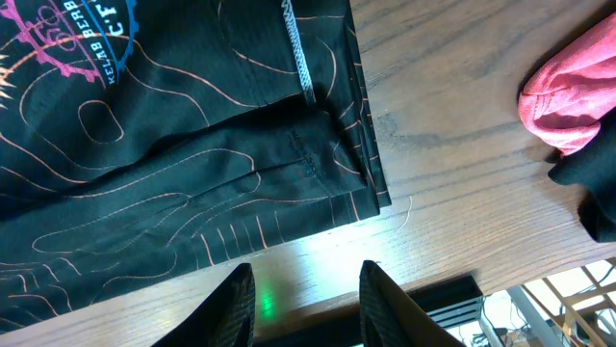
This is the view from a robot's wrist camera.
the navy garment at pixel column 176, row 165 offset from gripper (L/R): Left by 0.056 m
forward reach from the gripper tips to the navy garment at pixel column 176, row 165: 0.052 m
Hand cam up/down from the gripper's centerline for the navy garment at pixel column 176, row 165: Up
